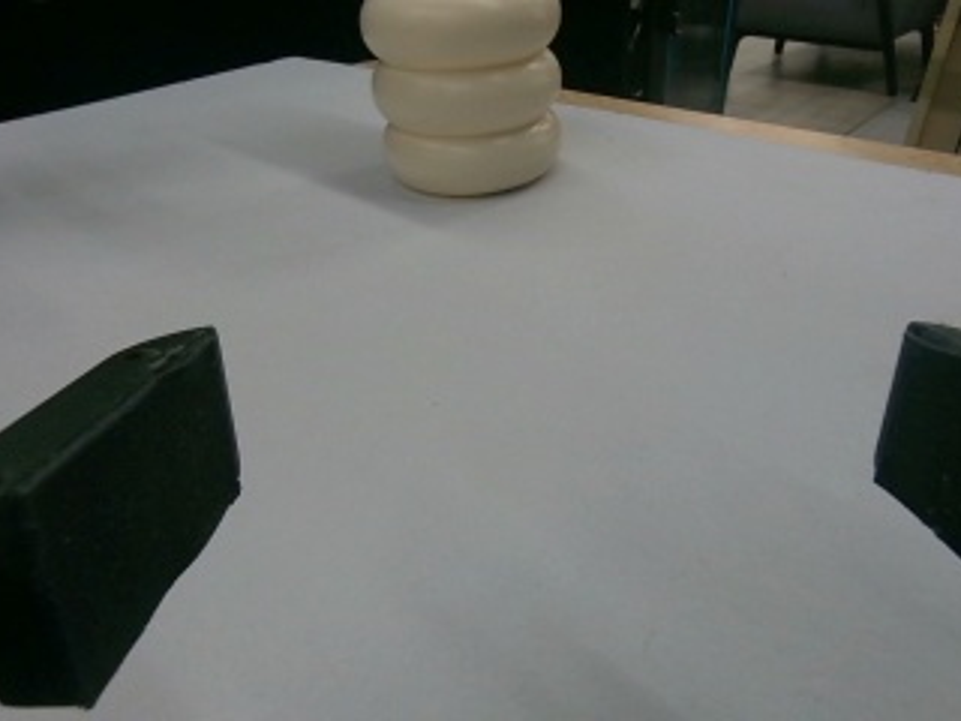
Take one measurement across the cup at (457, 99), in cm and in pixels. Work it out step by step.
Actual span ≈ 9.3 cm
Endpoints: (376, 99), (554, 99)
Apparent span = 554 − 376 = 178 px
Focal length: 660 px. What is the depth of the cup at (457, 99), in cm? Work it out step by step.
Distance from the camera = focal length × actual span ÷ apparent span = 660 × 9.3 ÷ 178 = 34.5 cm
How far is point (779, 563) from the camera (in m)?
0.160
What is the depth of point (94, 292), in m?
0.290
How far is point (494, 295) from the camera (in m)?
0.271
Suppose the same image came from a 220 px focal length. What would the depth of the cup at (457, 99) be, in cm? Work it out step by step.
Distance from the camera = focal length × actual span ÷ apparent span = 220 × 9.3 ÷ 178 = 11.5 cm
